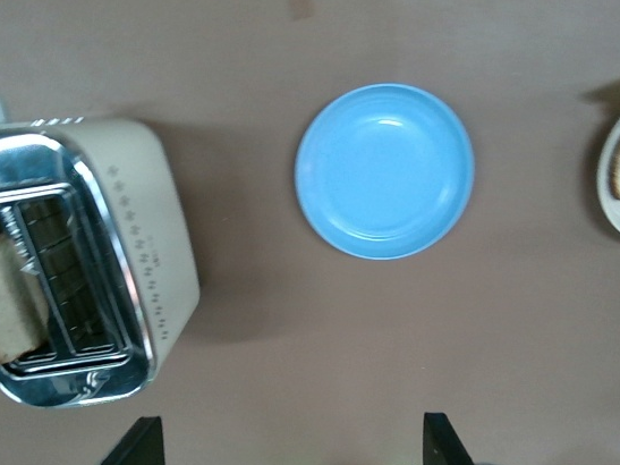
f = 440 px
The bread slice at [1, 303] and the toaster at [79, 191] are 116 mm apart.
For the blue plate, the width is 201 mm.
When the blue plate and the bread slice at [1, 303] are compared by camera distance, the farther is the blue plate.
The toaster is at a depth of 336 mm.
